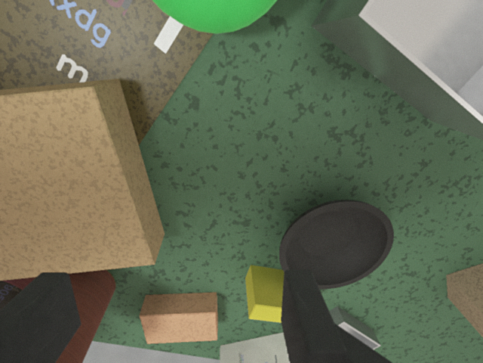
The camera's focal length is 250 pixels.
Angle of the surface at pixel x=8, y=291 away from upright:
0°
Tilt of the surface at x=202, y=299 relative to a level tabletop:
90°
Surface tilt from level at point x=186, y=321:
0°
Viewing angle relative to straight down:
28°
